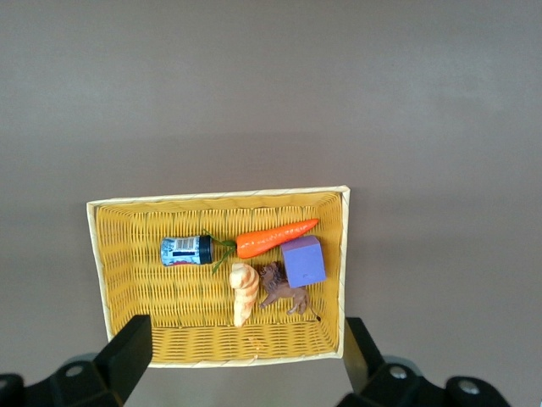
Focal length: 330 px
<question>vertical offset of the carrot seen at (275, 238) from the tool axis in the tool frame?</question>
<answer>1.5 inches down</answer>
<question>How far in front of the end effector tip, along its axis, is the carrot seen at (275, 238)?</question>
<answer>14.4 inches</answer>
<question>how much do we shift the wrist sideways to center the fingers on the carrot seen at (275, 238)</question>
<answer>0.7 inches to the right</answer>
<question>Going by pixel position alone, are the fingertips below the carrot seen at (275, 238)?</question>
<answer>yes</answer>
